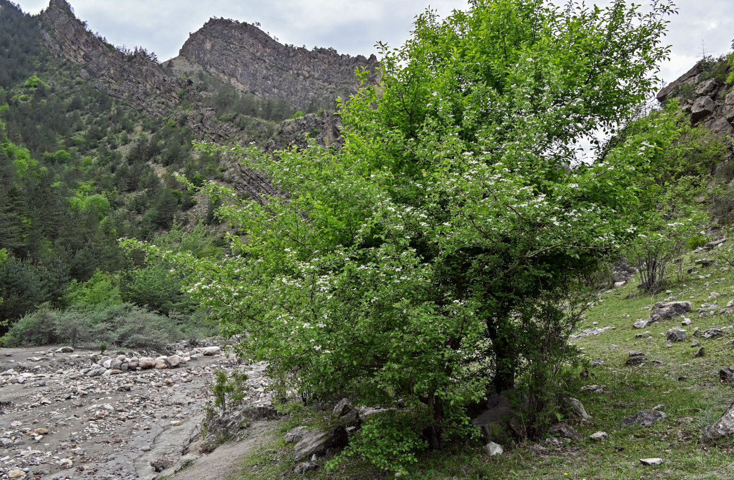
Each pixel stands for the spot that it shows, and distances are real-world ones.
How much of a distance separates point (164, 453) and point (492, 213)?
10.9m

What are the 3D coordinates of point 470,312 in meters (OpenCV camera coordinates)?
(1.39, 0.97, 5.16)

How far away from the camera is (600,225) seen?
17.9 feet

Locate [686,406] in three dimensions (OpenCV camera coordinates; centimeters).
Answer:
(518, 269, 622)

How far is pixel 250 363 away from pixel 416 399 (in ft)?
9.43

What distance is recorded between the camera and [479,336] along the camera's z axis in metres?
5.49

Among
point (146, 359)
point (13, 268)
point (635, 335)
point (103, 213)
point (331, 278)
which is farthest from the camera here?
point (103, 213)

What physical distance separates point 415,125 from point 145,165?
79593 mm

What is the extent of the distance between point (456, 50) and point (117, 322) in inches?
1066

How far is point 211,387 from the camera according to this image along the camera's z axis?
1234 centimetres

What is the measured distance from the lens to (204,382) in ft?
61.5

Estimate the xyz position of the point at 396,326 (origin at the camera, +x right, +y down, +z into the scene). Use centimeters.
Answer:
(41, 118, 528)

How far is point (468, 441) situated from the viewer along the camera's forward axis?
6.63 m

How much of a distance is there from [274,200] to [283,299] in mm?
2982

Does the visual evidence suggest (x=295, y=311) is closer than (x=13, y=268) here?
Yes

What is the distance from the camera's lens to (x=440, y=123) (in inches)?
287

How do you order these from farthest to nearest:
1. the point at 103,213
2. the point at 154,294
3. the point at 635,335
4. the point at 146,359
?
the point at 103,213, the point at 154,294, the point at 146,359, the point at 635,335

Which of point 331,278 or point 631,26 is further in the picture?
point 631,26

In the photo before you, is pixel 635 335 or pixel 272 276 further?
pixel 635 335

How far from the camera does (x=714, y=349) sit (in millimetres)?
8766

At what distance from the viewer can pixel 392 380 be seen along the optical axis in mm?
5574

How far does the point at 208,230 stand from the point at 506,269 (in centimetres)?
6601

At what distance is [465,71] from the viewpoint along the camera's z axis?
7934 mm
